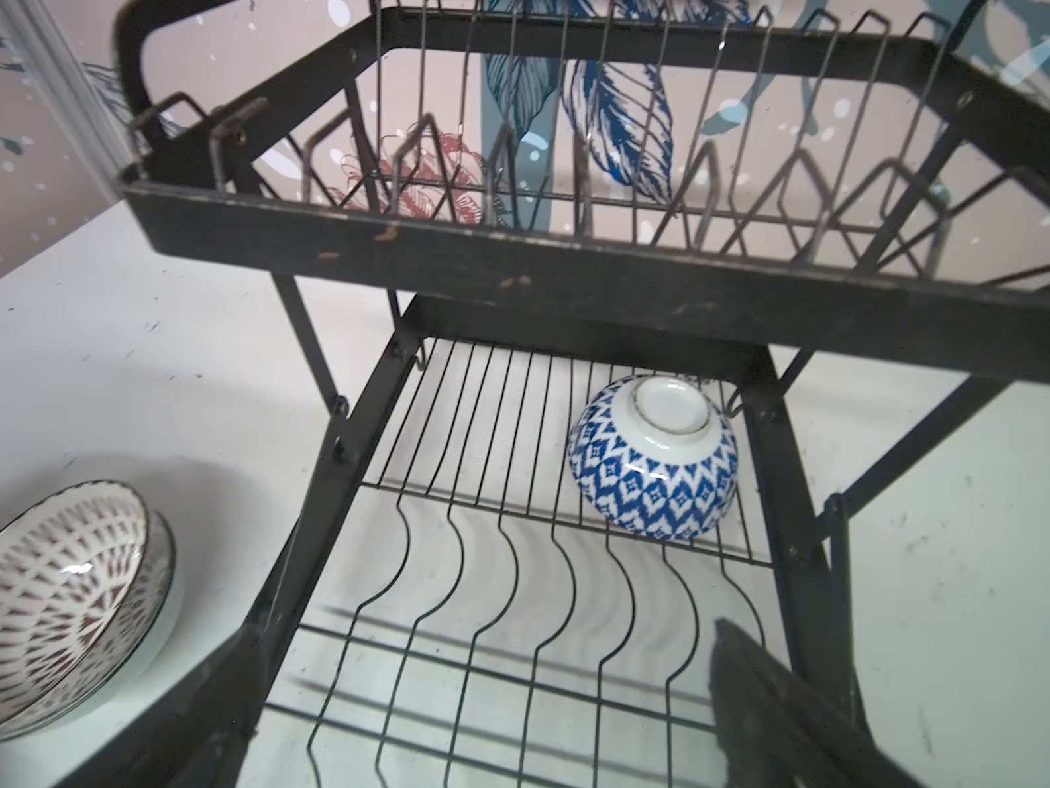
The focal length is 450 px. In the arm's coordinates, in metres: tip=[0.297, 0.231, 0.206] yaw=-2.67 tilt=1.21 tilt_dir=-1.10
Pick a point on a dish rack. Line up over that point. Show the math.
Dish rack: pixel (544, 270)
Going straight down, the gripper lands at: (490, 756)
Offset right in the image ≈ 0.012 m
Offset up in the image ≈ 0.058 m
Image right, in the arm's axes = (cos(yaw), sin(yaw)) = (cos(-2.67), sin(-2.67)) = (-0.891, -0.454)
Image up, in the arm's axes = (-sin(yaw), cos(yaw)) = (0.454, -0.891)
Move = offset right * image right + offset up * image up = 0.012 * (-0.891, -0.454) + 0.058 * (0.454, -0.891) = (0.016, -0.057) m
Target = tip + move = (0.297, 0.231) + (0.016, -0.057) = (0.313, 0.174) m
Distance to move = sqrt(0.016^2 + (-0.057)^2) = 0.059 m
Lined up before the move (within 0.02 m)? 0.059 >= 0.02, so no
